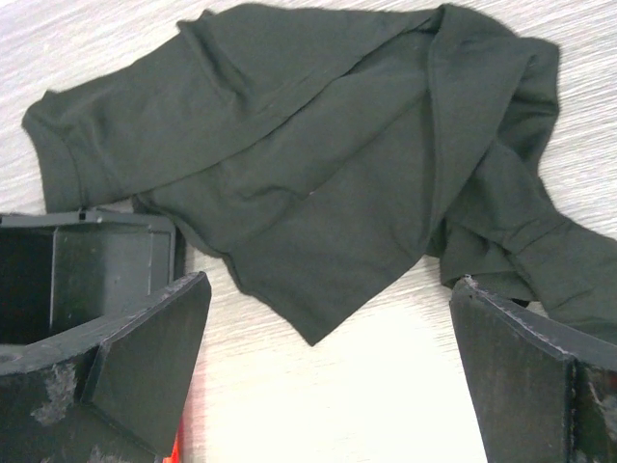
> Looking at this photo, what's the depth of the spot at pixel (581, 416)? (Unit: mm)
69 millimeters
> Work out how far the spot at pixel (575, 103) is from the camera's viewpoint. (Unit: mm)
316 millimeters
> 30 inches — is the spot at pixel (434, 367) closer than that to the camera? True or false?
True
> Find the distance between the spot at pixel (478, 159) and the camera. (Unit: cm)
26.1 centimeters
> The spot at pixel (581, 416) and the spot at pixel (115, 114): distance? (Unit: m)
0.451 meters
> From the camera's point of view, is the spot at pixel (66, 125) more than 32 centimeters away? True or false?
True
